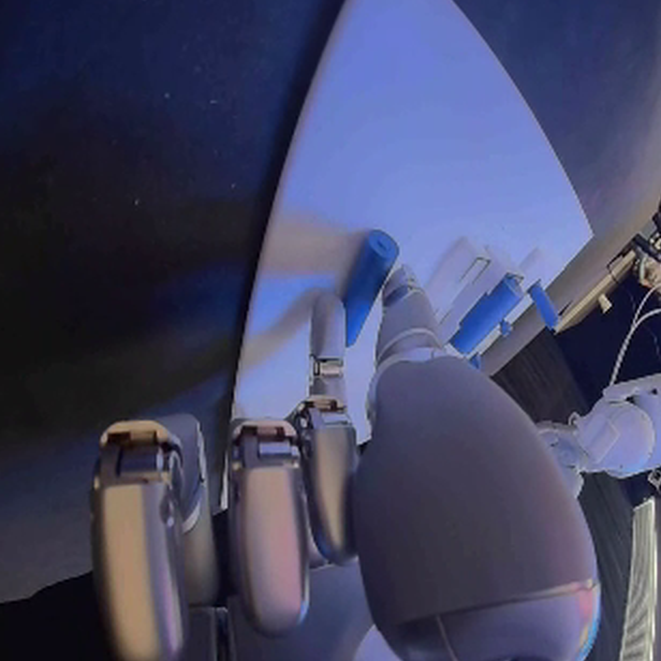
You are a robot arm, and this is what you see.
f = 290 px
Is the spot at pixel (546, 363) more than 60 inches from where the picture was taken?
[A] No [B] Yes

[B] Yes

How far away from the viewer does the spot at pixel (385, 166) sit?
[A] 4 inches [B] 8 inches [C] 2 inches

[A] 4 inches

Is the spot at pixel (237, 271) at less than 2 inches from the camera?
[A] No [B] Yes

[A] No

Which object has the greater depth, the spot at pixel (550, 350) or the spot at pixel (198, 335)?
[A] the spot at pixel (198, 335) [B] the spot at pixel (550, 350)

[B] the spot at pixel (550, 350)

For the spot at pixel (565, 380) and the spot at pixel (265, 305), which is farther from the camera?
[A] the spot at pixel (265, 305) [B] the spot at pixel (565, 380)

[B] the spot at pixel (565, 380)

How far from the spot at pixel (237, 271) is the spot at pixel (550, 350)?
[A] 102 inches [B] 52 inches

[A] 102 inches

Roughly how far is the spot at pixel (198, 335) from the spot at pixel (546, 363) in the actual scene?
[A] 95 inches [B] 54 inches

[A] 95 inches

